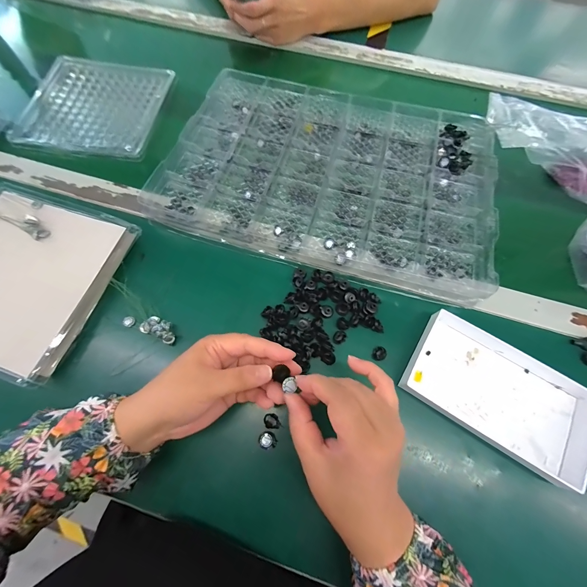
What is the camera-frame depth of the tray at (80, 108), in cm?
46.8
